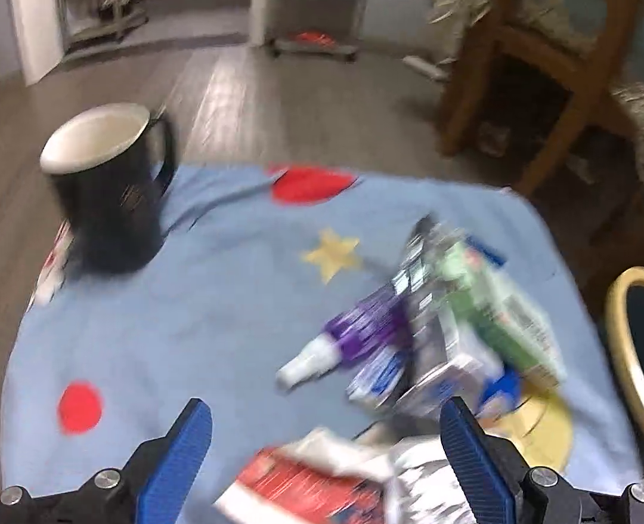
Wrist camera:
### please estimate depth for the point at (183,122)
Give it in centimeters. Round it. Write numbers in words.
Eighty-nine centimetres.

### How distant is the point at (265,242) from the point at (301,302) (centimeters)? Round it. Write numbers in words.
Six centimetres.

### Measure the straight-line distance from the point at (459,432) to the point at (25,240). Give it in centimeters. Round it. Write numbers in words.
Eighty-two centimetres.

